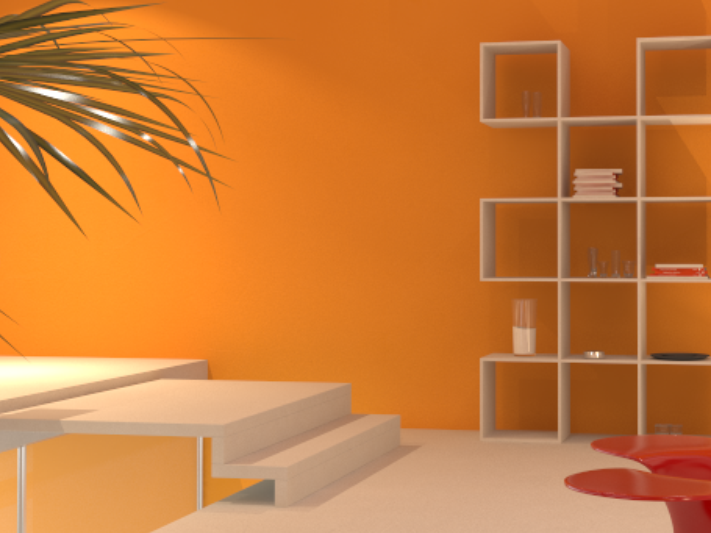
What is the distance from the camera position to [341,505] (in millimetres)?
5236

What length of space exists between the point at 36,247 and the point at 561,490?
3801 mm

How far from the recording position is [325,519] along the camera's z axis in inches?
196

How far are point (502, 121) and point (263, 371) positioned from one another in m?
1.96

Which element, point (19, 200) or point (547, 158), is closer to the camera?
point (547, 158)

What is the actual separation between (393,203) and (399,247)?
24 centimetres

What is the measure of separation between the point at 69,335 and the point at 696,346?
3.50 meters

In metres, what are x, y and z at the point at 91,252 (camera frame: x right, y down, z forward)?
(-1.48, -0.08, 7.97)

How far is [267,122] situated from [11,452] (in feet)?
8.33

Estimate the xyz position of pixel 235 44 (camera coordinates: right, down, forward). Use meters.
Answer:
(-0.66, -1.23, 7.72)

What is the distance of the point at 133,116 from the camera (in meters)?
3.27

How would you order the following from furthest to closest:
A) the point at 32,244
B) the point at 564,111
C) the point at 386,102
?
the point at 32,244
the point at 386,102
the point at 564,111

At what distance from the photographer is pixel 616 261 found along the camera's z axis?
682 centimetres

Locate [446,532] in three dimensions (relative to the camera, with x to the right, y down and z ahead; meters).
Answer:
(0.31, 0.90, 4.72)

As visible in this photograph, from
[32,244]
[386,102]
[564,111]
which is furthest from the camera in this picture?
[32,244]

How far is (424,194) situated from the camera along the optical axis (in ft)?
24.3

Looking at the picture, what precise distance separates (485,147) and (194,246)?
1.73 m

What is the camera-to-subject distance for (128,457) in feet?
22.8

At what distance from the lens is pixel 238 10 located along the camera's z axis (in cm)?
771

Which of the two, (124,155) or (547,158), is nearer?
(547,158)

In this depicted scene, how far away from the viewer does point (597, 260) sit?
22.7ft

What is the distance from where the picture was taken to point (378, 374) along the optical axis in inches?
295
